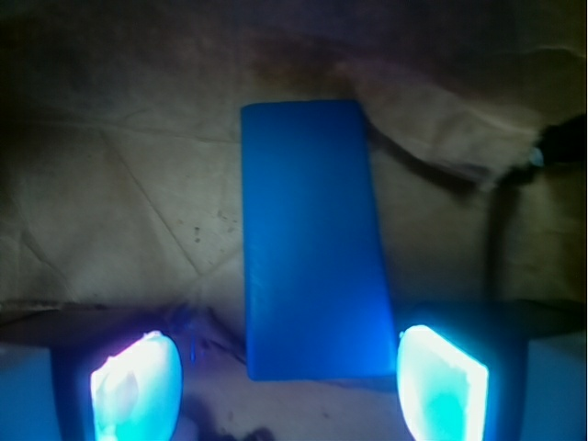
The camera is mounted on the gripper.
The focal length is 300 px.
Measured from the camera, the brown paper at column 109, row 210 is 79 millimetres away.
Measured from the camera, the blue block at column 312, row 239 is 64 millimetres away.
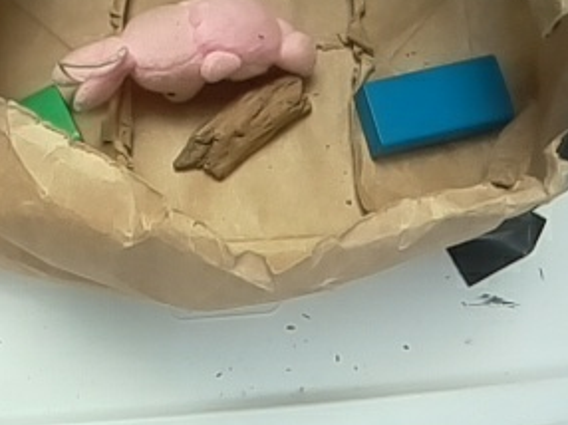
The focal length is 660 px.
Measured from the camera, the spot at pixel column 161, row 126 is 291 millimetres away.
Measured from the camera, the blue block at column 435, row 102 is 295 millimetres away.
